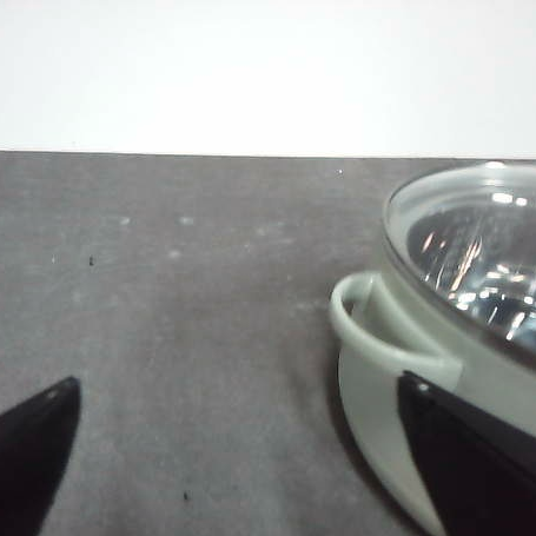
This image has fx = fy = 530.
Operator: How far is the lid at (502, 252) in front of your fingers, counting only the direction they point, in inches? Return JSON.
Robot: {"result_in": 9.6}
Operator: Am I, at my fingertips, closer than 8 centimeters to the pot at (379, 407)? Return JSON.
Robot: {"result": false}
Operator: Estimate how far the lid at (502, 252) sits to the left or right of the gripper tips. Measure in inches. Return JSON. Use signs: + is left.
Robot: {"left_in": -7.2}
